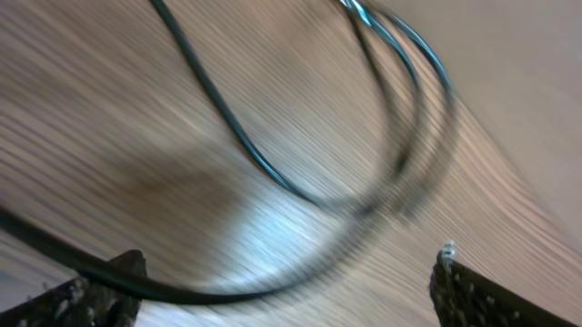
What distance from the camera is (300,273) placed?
0.604 ft

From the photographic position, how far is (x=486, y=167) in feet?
0.898

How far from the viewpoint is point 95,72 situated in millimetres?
138

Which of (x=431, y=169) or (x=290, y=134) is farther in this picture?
(x=431, y=169)

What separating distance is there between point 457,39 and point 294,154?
151 millimetres

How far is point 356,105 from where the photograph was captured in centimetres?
20.6

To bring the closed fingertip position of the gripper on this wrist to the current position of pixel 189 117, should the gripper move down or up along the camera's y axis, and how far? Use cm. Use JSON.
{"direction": "up", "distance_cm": 5.9}

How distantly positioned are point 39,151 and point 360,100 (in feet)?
0.596

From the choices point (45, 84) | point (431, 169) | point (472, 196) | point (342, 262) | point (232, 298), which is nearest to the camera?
point (45, 84)

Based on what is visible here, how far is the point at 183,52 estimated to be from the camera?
6.11 inches

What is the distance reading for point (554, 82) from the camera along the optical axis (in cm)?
20.3

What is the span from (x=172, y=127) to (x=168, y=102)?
1.3 centimetres

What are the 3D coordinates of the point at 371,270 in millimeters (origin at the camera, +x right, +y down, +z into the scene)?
(57, 76, 210)

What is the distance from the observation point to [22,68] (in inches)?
4.96

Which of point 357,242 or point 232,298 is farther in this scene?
point 357,242

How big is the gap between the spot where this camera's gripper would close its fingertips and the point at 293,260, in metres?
0.091

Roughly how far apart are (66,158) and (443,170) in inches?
10.03

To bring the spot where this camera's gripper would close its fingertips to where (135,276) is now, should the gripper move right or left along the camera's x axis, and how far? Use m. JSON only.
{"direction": "left", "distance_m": 0.047}

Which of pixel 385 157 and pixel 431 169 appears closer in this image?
pixel 385 157

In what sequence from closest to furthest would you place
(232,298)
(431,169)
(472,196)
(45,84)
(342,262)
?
(45,84) → (232,298) → (342,262) → (431,169) → (472,196)

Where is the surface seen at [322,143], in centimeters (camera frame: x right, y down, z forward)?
(2.0, -1.3, 19.2)

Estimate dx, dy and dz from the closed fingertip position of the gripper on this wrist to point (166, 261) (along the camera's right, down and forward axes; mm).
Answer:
(-63, 16, 55)

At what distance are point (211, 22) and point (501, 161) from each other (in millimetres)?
286

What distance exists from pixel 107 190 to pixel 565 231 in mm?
448

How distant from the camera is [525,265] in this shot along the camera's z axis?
301 millimetres

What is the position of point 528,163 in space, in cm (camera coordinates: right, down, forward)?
(22.5, -0.1, 27.8)

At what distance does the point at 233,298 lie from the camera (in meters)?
0.165
